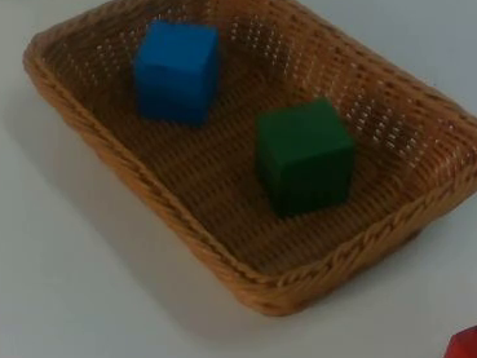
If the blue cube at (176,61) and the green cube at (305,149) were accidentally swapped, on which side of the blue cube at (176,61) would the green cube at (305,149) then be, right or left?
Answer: left
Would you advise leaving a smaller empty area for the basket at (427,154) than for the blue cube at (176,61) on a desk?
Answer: no
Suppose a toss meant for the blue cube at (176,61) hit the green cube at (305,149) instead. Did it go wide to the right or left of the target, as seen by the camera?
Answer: right
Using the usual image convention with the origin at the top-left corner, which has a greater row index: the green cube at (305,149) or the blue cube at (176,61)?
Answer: the green cube
